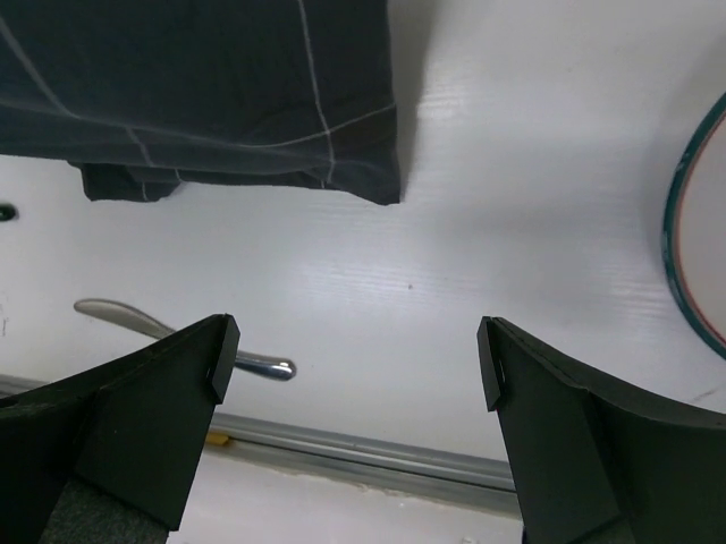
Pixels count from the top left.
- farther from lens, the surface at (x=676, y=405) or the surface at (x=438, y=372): the surface at (x=438, y=372)
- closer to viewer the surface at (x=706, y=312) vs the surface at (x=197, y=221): the surface at (x=706, y=312)
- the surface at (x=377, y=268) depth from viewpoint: 30.0 centimetres
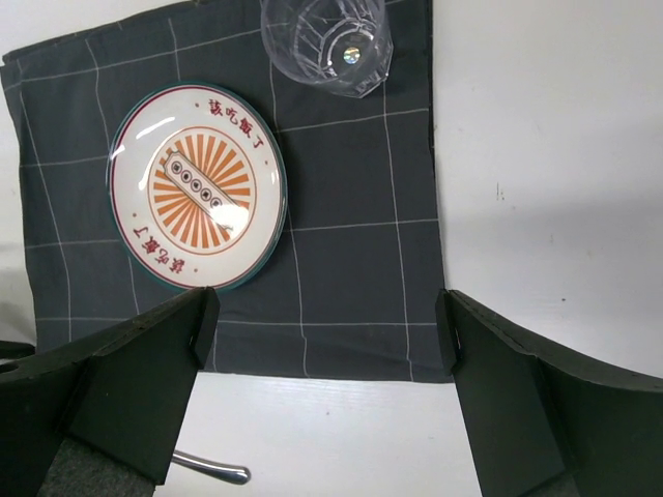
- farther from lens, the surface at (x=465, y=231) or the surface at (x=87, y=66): the surface at (x=87, y=66)
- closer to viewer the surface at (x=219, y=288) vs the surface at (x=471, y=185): the surface at (x=471, y=185)
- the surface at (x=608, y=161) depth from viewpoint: 29.9 centimetres
